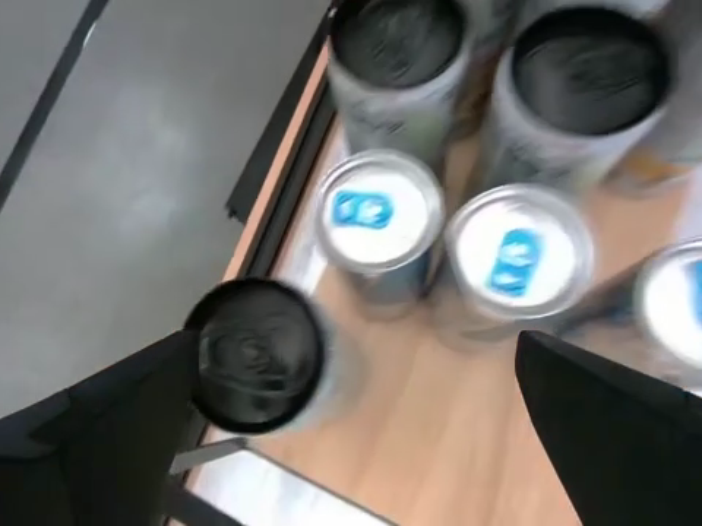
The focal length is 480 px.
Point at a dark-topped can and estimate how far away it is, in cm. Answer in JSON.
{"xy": [258, 355], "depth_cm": 16.3}
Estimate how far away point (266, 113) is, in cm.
139.7
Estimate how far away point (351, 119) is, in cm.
20.3
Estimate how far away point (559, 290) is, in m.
0.169
